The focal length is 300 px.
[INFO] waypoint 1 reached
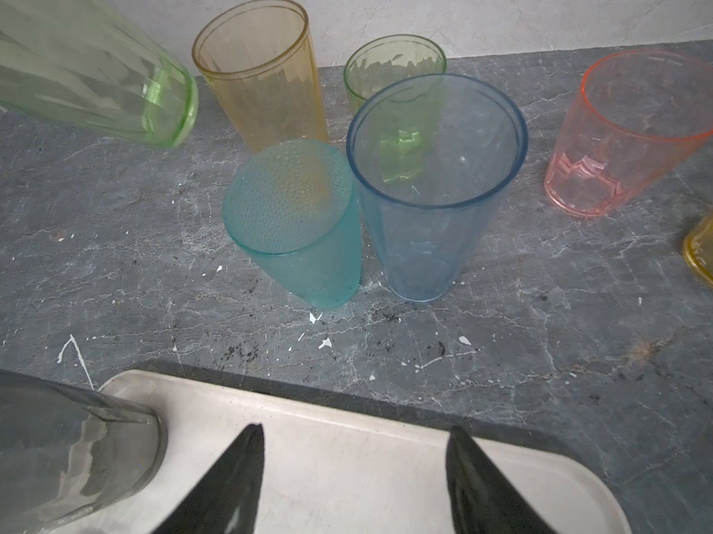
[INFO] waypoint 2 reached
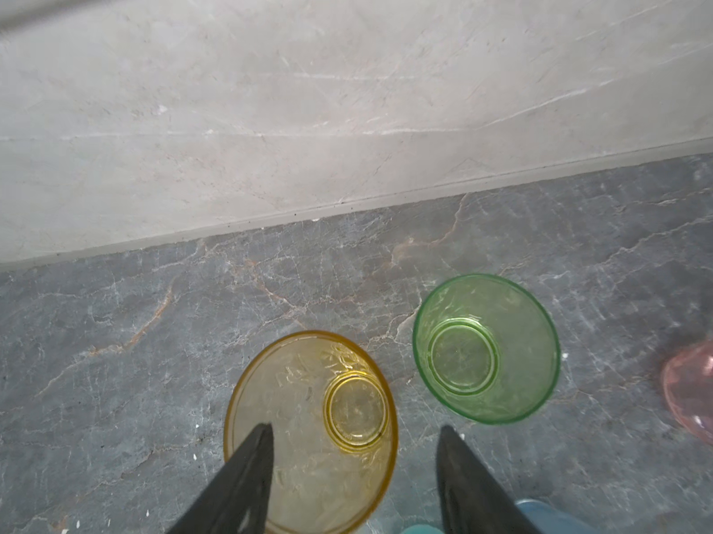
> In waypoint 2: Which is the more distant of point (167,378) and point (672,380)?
point (167,378)
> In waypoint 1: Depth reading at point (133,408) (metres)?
0.214 m
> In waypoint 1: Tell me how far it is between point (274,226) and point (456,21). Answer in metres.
0.373 m
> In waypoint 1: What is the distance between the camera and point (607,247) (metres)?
0.251 m
